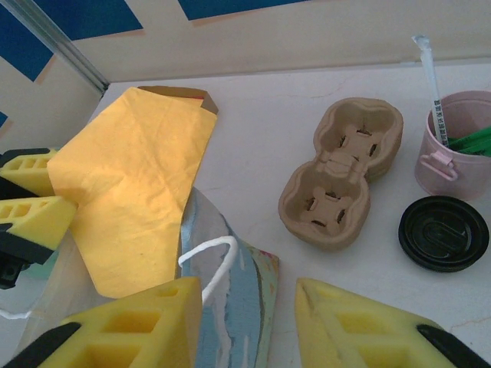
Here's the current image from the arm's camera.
Operator: To look directly at the brown two-cup carrier, should a person facing the camera head-on turn left or right?
Robot: left
Operator: Suppose someone exchanges the positions of the round black lid and the brown two-cup carrier; where would the round black lid sit relative to the brown two-cup carrier in the photo, left or right?
Robot: left
Operator: If the round black lid were pushed to the left in the image, would it end up nearer the photo's centre?
Robot: yes
